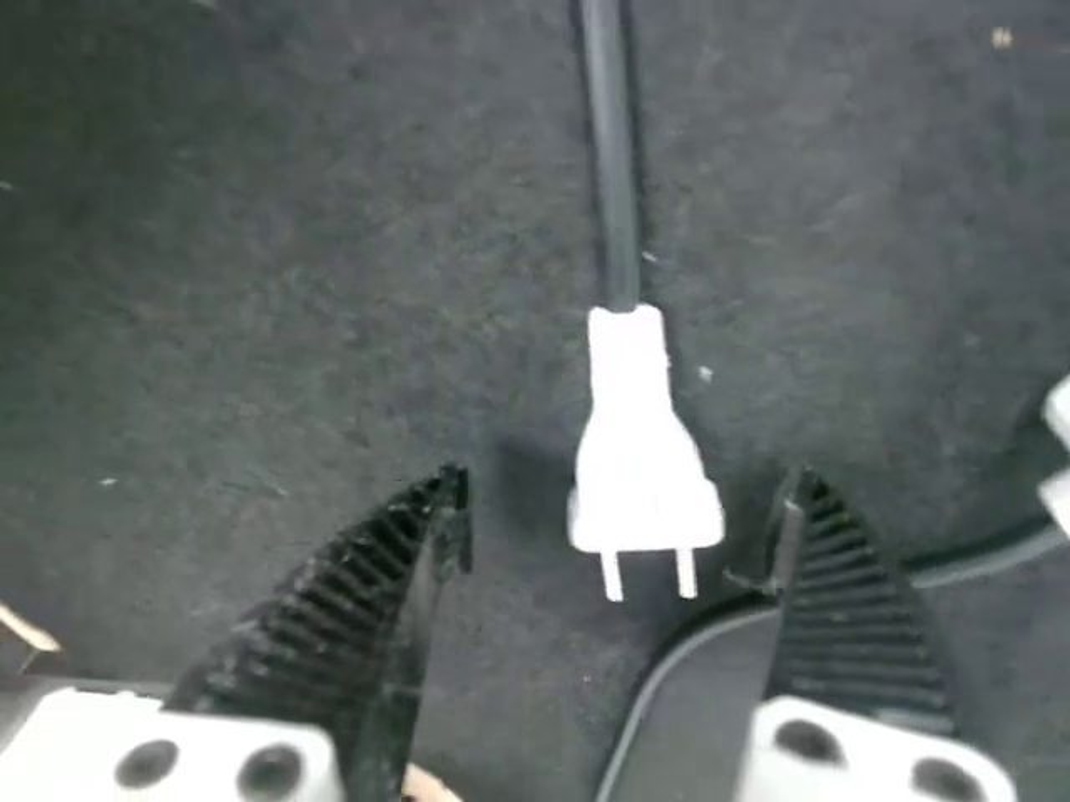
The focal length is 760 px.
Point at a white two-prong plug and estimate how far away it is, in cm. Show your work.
Pixel: (644, 497)
Opposite edges: (646, 306), (646, 550)
Size in the image = 550 − 306 = 244 px
Physical size ≈ 4.1 cm
Depth = focal length × physical size / size in the image = 760 × 4.1 / 244 = 12.8 cm
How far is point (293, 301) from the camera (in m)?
0.120
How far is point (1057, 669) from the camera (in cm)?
15.0
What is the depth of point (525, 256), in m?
0.114
